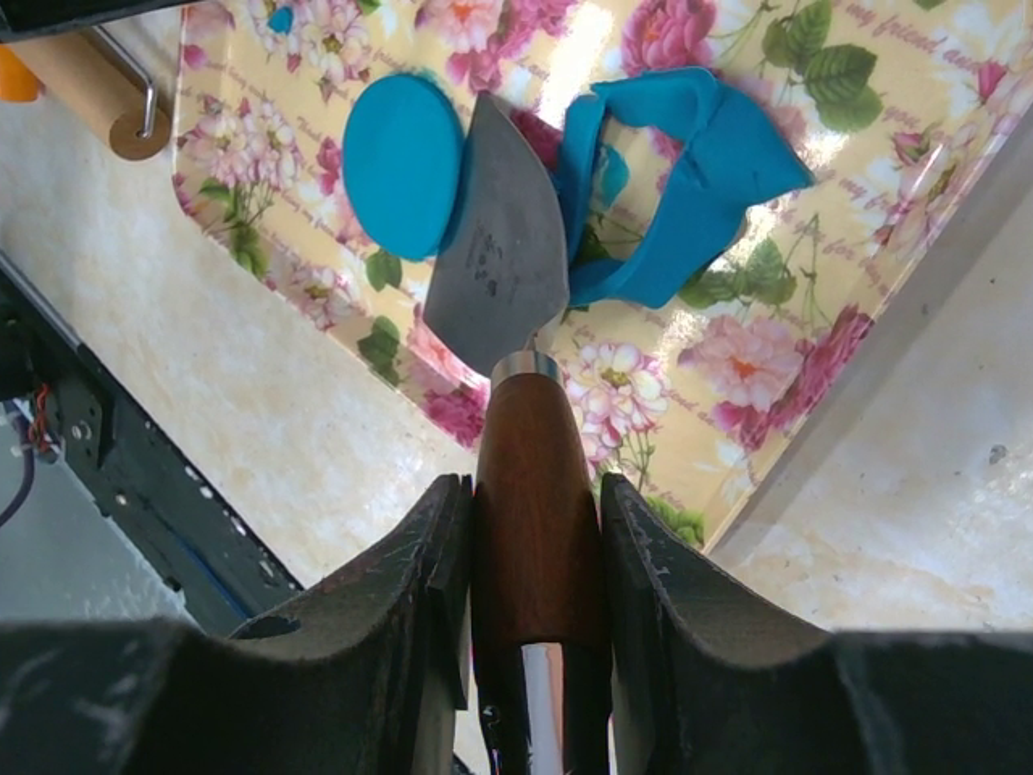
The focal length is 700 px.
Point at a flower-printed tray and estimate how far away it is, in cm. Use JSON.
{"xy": [896, 84], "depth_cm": 17.4}
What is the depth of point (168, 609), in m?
0.50
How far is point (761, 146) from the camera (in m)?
0.19
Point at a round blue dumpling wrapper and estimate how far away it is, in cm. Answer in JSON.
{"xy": [402, 136], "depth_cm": 25.5}
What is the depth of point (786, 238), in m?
0.20
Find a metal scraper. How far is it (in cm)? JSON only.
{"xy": [497, 289], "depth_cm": 24.9}
